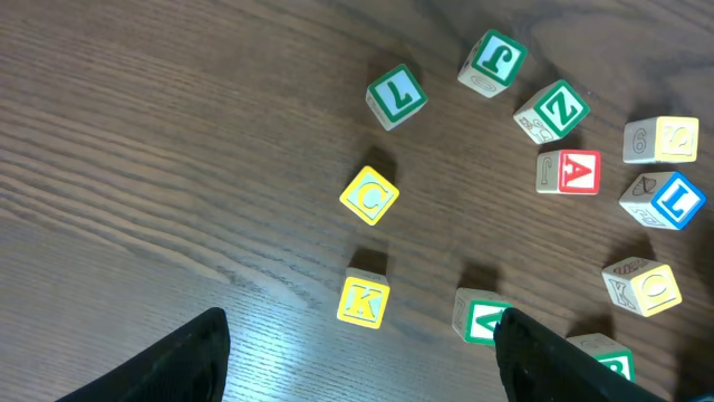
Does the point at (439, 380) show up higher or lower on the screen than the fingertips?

Lower.

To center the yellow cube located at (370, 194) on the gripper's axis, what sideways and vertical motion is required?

Right 0.8 cm; down 3.0 cm.

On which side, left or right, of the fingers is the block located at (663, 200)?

Right.

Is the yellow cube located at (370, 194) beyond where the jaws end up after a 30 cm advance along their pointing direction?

Nope.

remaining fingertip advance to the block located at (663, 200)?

15.4 cm.

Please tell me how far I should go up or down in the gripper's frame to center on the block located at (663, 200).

Down 3.7 cm.

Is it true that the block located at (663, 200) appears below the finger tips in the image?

Nope.

